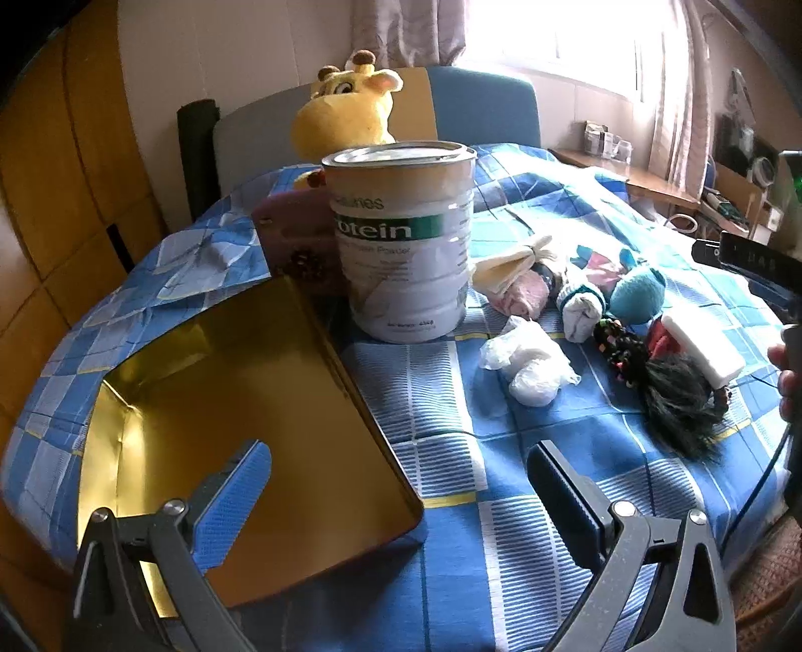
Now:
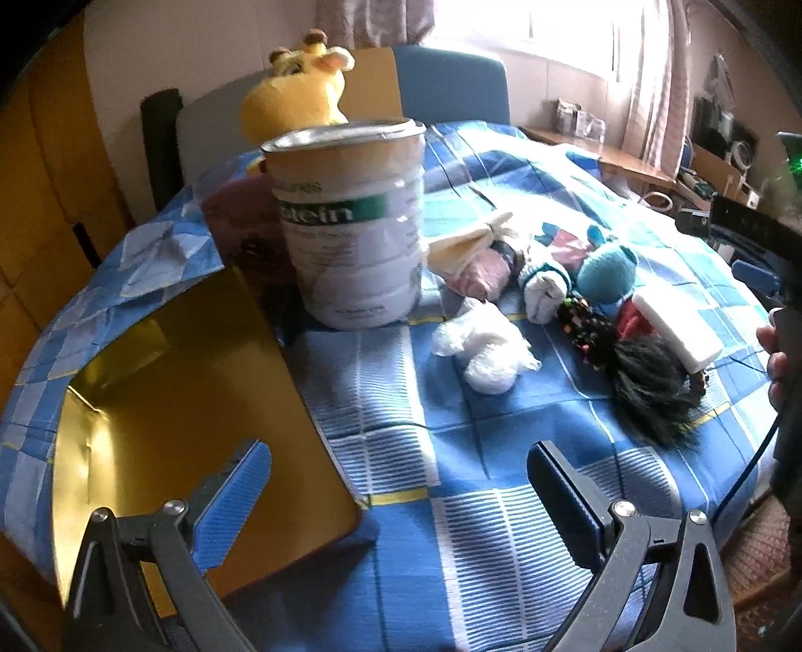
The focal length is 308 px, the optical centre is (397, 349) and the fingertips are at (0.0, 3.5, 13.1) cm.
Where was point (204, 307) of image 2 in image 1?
[251, 314]
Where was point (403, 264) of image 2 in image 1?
[452, 282]
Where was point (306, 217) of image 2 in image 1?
[366, 232]
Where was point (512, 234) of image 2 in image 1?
[551, 257]
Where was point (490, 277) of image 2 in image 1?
[532, 297]
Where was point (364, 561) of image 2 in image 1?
[412, 562]
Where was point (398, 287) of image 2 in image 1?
[447, 304]
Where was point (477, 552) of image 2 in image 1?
[520, 554]
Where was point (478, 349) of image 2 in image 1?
[524, 364]
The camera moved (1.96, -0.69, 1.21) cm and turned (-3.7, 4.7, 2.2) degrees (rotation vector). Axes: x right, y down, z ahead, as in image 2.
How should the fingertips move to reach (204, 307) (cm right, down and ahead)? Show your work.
Match in image 1: (251, 314)
Lens distortion: too large to triangulate
Estimated depth: about 27.2 cm
Right of the camera: about -20.1 cm
Down from the camera: about -4.3 cm
From the fingertips = (right, down, depth) - fingertips = (-20.1, -4.3, 27.2) - (0.0, 3.5, 13.1) = (-20.1, -7.8, 14.1) cm
If I closed now, would that point be between the fingertips? no
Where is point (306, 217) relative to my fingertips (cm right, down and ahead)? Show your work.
Match in image 1: (366, 232)
Lens distortion: too large to triangulate
Estimated depth: about 19.4 cm
Right of the camera: about -6.4 cm
Down from the camera: about -9.2 cm
From the fingertips = (right, down, depth) - fingertips = (-6.4, -9.2, 19.4) - (0.0, 3.5, 13.1) = (-6.4, -12.7, 6.3) cm
If I closed now, would that point be between the fingertips? no
